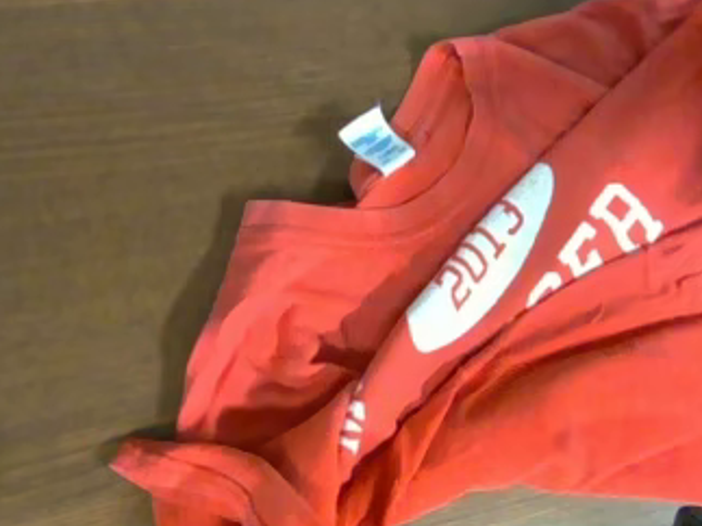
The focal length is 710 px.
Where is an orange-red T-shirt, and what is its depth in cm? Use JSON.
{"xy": [583, 318], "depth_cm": 44.2}
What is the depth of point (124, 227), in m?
0.387
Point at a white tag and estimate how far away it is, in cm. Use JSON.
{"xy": [372, 138], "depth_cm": 41.2}
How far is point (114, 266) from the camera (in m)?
0.382
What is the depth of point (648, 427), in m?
0.436
